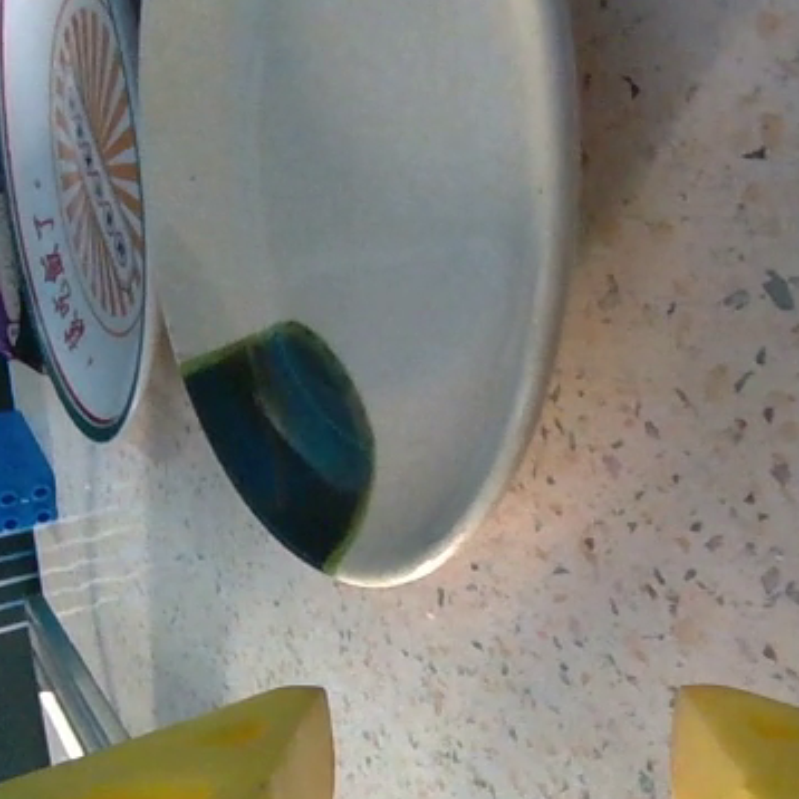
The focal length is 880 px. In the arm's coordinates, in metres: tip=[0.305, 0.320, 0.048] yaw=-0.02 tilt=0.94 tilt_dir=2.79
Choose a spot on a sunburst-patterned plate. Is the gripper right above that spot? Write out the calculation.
Sunburst-patterned plate: pixel (72, 155)
Spot straight below the gripper: (726, 632)
Gap right in the image: about -0.282 m
Gap up in the image: about 0.082 m
Image right, in the arm's axes = (cos(yaw), sin(yaw)) = (cos(-0.02), sin(-0.02)) = (1.000, -0.020)
Image up, in the arm's axes = (-sin(yaw), cos(yaw)) = (0.020, 1.000)
Move = gap right * image right + gap up * image up = -0.282 * (1.000, -0.020) + 0.082 * (0.020, 1.000) = (-0.280, 0.088) m
Goal = tip + move = (0.305, 0.320) + (-0.280, 0.088) = (0.025, 0.408) m
Length of the move = sqrt((-0.280)^2 + 0.088^2) = 0.294 m
Lined up (within 0.02 m)? 0.294 >= 0.02, so no
